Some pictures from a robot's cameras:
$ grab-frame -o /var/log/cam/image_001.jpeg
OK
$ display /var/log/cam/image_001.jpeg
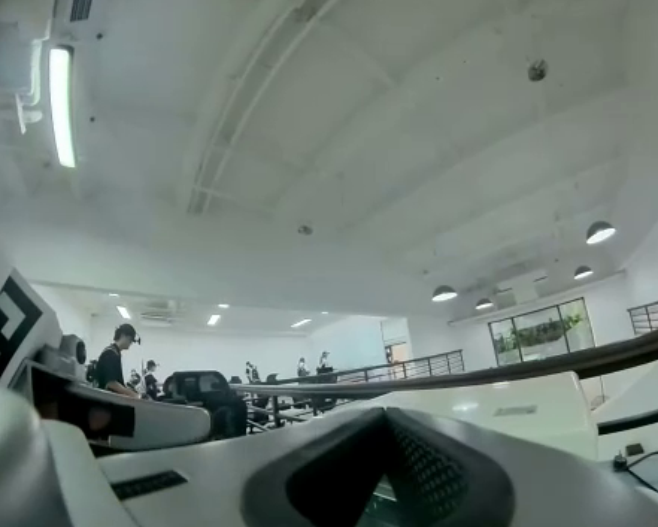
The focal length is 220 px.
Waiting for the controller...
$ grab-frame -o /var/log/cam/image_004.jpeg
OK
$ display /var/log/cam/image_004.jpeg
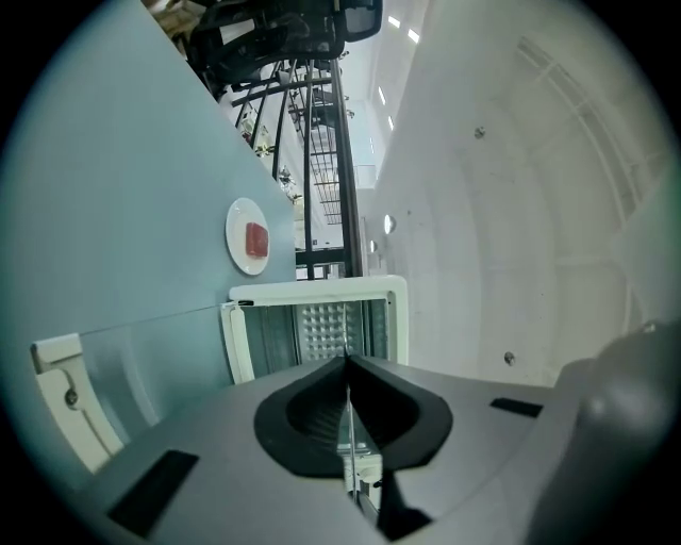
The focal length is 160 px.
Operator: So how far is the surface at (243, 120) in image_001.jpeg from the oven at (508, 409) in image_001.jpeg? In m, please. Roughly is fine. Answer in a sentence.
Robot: The 3D distance between the surface at (243, 120) in image_001.jpeg and the oven at (508, 409) in image_001.jpeg comes to 2.7 m.
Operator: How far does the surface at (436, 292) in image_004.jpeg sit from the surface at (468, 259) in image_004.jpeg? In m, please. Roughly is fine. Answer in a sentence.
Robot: The distance of the surface at (468, 259) in image_004.jpeg from the surface at (436, 292) in image_004.jpeg is about 1.2 m.
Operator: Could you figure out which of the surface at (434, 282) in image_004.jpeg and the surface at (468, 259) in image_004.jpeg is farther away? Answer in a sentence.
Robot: Of the surface at (434, 282) in image_004.jpeg and the surface at (468, 259) in image_004.jpeg, the one farther from the camera is the surface at (434, 282) in image_004.jpeg.
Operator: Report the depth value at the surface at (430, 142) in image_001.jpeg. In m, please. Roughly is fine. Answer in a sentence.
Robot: The camera is separated from the surface at (430, 142) in image_001.jpeg by 2.4 m.
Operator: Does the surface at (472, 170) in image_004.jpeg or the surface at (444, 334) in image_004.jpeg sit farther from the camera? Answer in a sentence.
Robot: Looking at the surface at (472, 170) in image_004.jpeg and the surface at (444, 334) in image_004.jpeg, the one further back is the surface at (444, 334) in image_004.jpeg.
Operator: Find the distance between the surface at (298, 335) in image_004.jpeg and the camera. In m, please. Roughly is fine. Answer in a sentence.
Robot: From where the picture was taken, the surface at (298, 335) in image_004.jpeg is about 0.4 m away.
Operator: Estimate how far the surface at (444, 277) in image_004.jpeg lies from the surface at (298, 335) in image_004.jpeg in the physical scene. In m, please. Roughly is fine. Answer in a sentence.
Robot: Taking depth into account, the surface at (298, 335) in image_004.jpeg and the surface at (444, 277) in image_004.jpeg are 3.9 m apart.
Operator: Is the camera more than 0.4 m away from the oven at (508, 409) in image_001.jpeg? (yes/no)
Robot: no
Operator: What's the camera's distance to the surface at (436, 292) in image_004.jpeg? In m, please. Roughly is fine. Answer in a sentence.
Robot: The image puts the surface at (436, 292) in image_004.jpeg at a depth of 3.7 m.
